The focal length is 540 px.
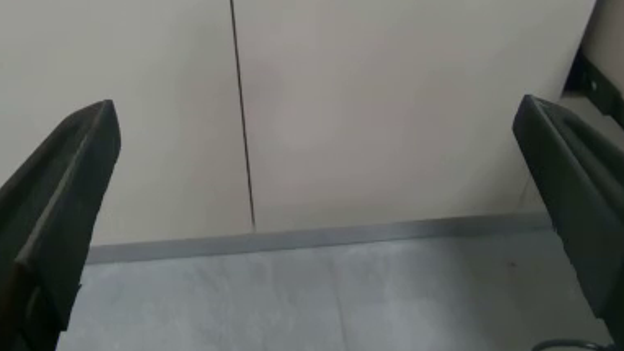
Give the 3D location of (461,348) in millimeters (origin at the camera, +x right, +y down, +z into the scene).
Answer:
(216, 251, 821)

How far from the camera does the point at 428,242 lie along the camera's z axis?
3.094 feet

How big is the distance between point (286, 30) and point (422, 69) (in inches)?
6.67

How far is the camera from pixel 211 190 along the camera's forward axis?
0.735 meters

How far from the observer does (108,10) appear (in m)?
0.529

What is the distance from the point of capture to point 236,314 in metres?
0.849

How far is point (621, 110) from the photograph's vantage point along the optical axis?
602 mm

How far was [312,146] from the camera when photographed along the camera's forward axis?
2.297ft

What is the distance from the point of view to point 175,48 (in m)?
0.570

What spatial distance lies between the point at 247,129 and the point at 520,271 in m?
0.525

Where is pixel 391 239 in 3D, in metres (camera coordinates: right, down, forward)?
(0.132, 0.106, 0.939)

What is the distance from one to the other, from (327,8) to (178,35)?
0.160 m

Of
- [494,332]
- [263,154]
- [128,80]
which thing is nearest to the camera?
[128,80]

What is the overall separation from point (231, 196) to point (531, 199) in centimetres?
44.5

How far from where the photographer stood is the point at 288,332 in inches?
32.77

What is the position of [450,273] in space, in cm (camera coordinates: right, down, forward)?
(22.2, 15.7, 90.6)

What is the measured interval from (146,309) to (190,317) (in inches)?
2.85

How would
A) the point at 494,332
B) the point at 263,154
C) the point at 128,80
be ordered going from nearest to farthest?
the point at 128,80 → the point at 263,154 → the point at 494,332

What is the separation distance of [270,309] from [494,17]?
1.751ft

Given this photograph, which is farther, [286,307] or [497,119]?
[286,307]

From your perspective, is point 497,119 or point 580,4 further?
point 497,119

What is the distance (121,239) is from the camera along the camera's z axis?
2.569ft

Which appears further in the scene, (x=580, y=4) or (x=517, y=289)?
(x=517, y=289)
